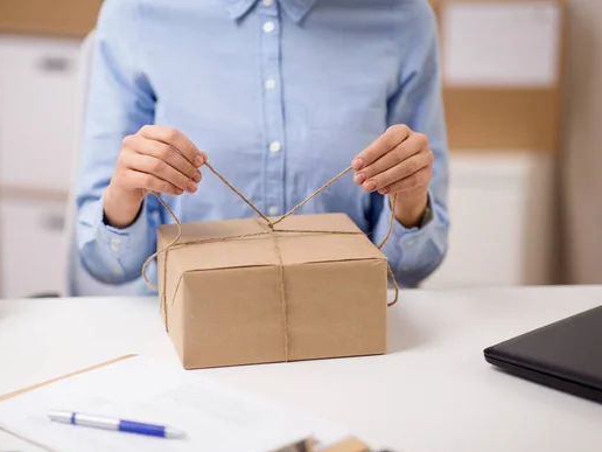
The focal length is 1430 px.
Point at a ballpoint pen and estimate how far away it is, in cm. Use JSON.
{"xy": [114, 424], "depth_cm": 140.5}
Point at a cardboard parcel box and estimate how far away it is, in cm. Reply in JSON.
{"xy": [272, 291], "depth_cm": 155.0}
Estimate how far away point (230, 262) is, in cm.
154.6
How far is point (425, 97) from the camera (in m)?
1.981
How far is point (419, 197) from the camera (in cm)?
178.1
